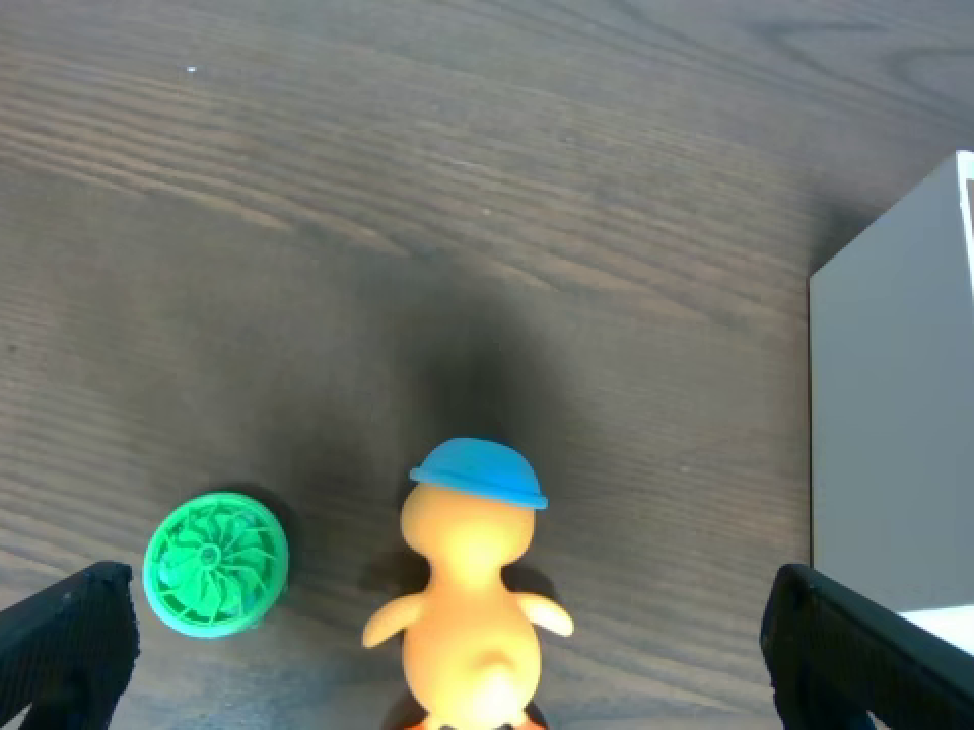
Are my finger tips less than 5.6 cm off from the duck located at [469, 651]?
Nope.
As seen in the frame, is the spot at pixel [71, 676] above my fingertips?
Nope.
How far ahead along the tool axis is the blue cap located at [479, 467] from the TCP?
0.135 m.
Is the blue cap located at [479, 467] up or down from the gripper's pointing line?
You'd move down.
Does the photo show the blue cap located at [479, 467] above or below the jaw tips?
In the photo, the blue cap located at [479, 467] is above the jaw tips.
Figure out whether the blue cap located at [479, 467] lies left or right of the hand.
Looks like right.
